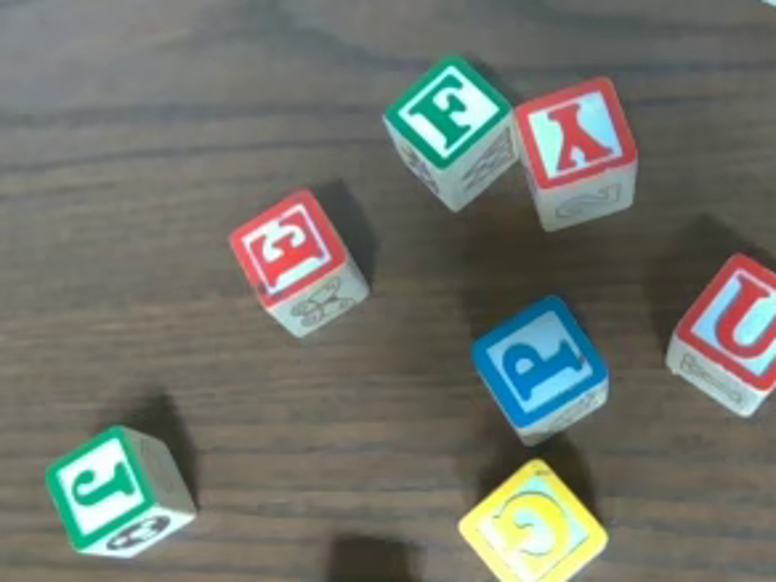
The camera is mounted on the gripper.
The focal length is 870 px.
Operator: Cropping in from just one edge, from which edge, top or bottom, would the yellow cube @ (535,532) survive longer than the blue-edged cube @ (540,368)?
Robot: Top
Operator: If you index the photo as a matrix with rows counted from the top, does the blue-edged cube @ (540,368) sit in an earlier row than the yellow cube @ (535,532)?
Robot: Yes
